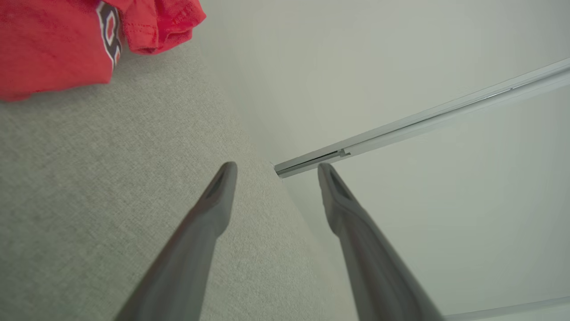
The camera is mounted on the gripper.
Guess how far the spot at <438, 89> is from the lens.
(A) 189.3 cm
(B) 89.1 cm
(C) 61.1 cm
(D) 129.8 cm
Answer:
(C)
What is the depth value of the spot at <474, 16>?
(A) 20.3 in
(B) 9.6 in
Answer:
(A)
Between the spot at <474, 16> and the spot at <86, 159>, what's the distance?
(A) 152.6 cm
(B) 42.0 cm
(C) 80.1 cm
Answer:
(C)
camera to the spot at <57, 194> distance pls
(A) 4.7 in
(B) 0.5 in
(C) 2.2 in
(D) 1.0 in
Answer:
(A)
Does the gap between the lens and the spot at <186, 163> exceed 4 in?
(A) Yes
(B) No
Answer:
(A)
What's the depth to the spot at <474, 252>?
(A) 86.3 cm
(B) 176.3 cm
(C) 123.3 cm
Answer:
(A)
